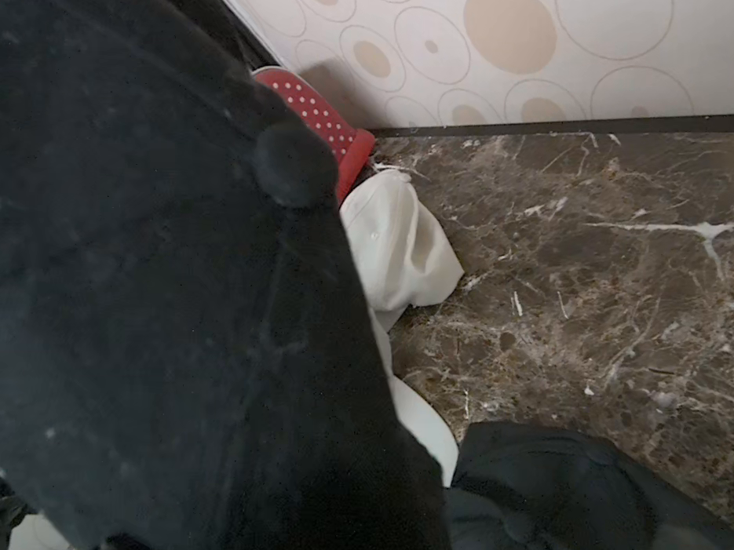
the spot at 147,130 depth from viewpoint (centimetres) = 9.2
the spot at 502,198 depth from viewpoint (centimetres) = 55.0
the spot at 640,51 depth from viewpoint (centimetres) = 46.8
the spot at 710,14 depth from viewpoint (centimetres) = 40.6
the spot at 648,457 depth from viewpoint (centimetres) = 34.2
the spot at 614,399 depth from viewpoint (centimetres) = 37.4
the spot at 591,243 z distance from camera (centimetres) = 45.3
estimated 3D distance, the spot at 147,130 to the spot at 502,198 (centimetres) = 49.6
